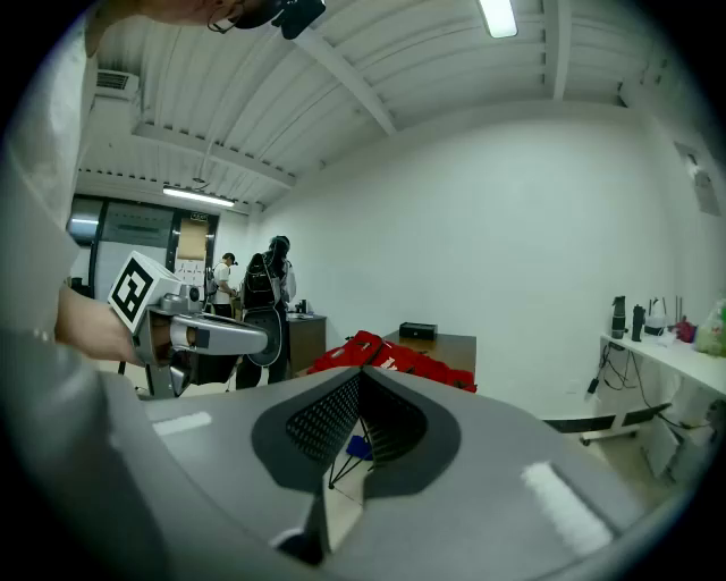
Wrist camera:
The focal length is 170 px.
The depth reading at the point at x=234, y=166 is 1.75 meters.
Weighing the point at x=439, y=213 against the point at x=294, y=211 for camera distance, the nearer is the point at x=439, y=213.
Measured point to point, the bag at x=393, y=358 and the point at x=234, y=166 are 2.96 meters apart.
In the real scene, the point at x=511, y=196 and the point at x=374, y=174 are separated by 1.25 meters, point to point.
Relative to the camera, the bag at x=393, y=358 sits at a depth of 0.56 meters.
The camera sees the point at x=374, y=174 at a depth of 1.57 meters.
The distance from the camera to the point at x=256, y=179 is 2.44 meters.
